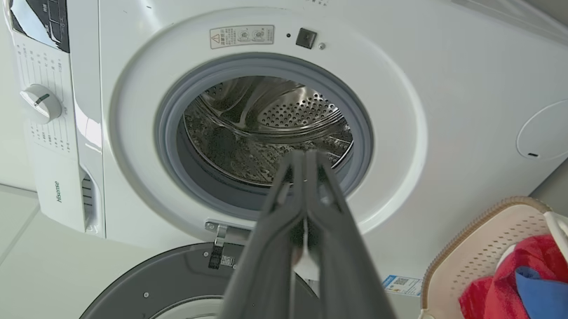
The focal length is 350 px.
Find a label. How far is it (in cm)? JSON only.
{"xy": [245, 34], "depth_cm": 43.1}
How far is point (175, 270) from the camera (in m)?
0.602
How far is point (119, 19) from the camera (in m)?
0.405
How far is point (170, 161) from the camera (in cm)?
56.7
